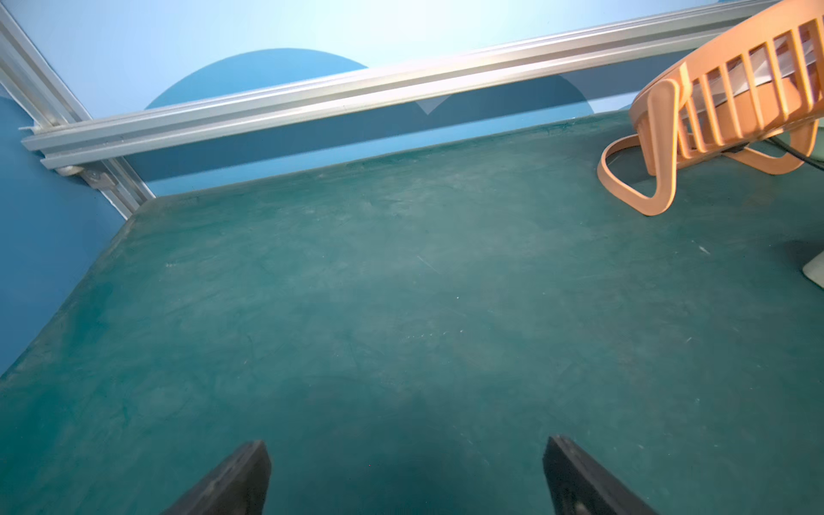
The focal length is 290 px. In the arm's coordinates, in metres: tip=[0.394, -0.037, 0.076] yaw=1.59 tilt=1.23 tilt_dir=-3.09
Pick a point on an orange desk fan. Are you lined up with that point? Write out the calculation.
Orange desk fan: at (739, 92)
Going straight down, the gripper lands at: (422, 472)
Offset right in the image ≈ 0.227 m
Offset up in the image ≈ 0.184 m
Image right, in the arm's axes = (cos(yaw), sin(yaw)) = (cos(1.59), sin(1.59)) = (-0.019, 1.000)
Image up, in the arm's axes = (-sin(yaw), cos(yaw)) = (-1.000, -0.019)
Move = offset right × image right + offset up × image up = 0.227 × (-0.019, 1.000) + 0.184 × (-1.000, -0.019) = (-0.188, 0.224) m
Target = tip + move = (0.394, -0.037) + (-0.188, 0.224) = (0.206, 0.187) m
Distance to move = √((-0.188)² + 0.224²) = 0.292 m
Lined up (within 0.02 m)? 0.292 ≥ 0.02, so no
